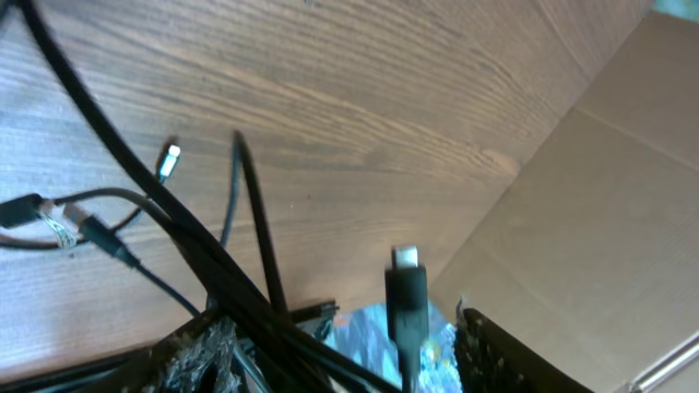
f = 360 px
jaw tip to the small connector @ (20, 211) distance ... 0.291 meters
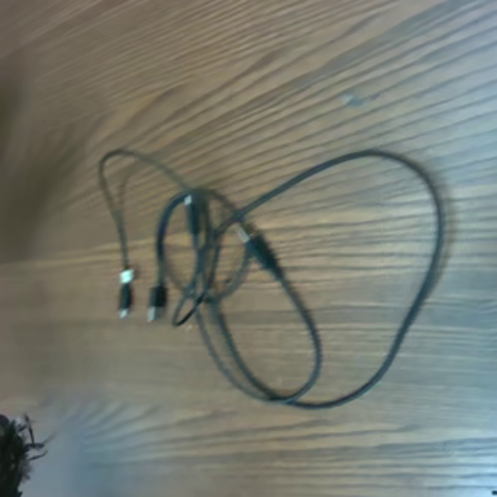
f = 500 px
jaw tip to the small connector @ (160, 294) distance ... 0.379 meters
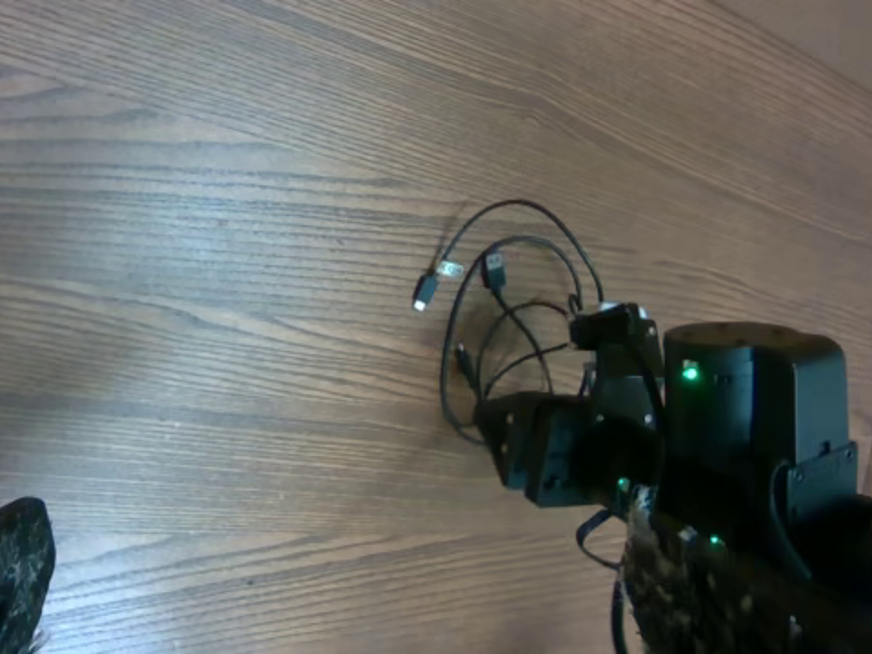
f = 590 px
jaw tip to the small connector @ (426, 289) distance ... 0.389 meters
